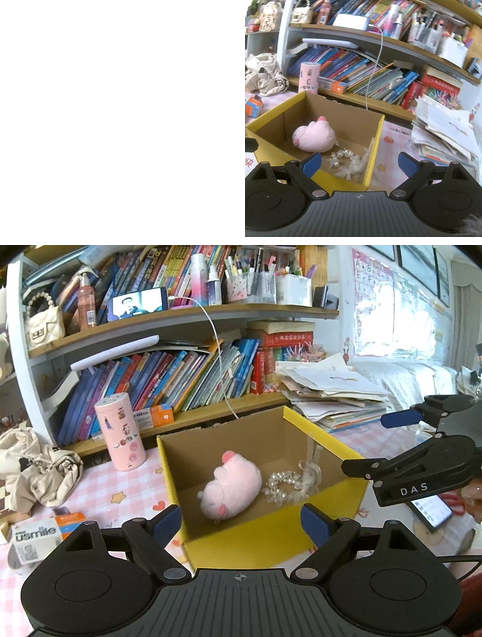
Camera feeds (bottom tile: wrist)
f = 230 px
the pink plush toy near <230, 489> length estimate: 10 cm.
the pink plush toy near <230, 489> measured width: 6 cm.
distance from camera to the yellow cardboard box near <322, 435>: 32 cm.
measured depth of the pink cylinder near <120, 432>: 42 cm.
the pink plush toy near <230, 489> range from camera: 31 cm.
